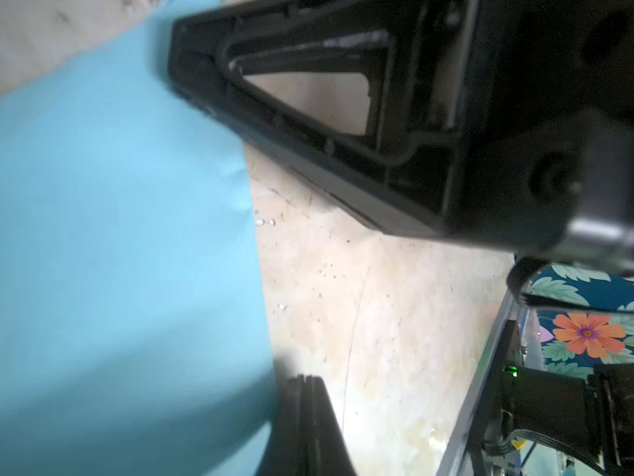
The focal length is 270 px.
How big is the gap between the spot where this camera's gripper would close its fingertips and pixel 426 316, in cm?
11.4

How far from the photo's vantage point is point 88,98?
0.059 metres

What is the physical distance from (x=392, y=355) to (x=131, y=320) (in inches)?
5.07

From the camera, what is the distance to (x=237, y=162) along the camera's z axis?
3.38 inches

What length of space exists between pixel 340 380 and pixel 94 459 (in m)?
0.085

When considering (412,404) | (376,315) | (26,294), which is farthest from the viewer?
(412,404)

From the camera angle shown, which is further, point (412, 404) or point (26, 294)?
point (412, 404)

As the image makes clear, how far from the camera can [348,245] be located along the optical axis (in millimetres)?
125

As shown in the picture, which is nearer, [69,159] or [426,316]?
[69,159]

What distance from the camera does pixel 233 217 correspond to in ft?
0.272

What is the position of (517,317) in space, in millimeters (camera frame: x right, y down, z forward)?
(273, 102, 369)

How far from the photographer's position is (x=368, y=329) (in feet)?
0.437

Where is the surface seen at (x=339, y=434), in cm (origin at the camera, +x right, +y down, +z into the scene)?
(0.6, 4.7, 6.8)

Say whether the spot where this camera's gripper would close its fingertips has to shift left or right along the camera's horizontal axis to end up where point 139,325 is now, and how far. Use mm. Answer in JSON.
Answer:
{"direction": "left", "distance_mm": 42}

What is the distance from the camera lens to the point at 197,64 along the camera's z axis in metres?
0.066

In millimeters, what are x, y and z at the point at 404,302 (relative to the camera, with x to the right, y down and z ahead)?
(52, 36, 161)

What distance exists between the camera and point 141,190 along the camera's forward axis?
0.217 ft

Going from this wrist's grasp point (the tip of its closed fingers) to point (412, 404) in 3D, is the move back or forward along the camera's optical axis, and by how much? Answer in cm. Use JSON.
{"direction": "forward", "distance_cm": 6.7}

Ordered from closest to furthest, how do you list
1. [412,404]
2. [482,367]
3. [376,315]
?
[376,315] → [412,404] → [482,367]

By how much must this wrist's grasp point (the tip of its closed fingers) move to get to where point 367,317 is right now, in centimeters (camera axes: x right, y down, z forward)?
(2.7, -1.4, 3.8)

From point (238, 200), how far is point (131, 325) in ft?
0.141

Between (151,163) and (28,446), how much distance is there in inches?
2.47

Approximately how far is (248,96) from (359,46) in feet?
0.122

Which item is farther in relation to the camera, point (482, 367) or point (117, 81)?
point (482, 367)

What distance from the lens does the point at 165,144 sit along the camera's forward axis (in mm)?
70

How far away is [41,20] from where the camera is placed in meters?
0.055

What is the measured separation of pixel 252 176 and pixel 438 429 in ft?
0.661
